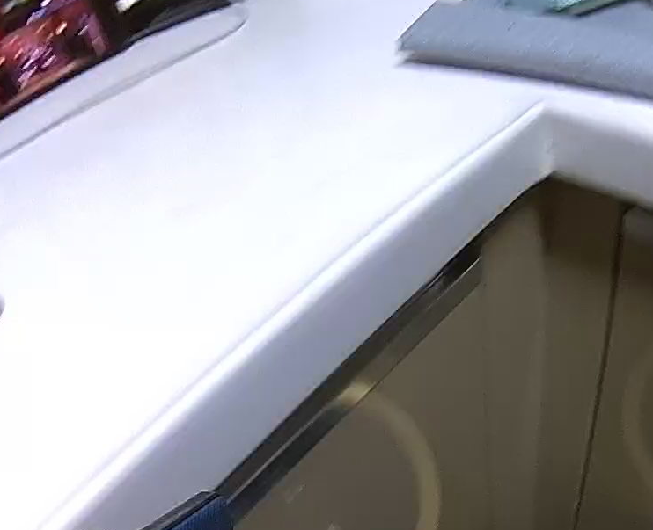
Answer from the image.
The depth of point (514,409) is 0.43 metres.
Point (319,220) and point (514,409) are 0.24 metres apart.
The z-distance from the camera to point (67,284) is 0.26 metres.
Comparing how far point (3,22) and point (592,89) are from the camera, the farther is point (3,22).
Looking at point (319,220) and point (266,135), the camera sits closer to point (319,220).
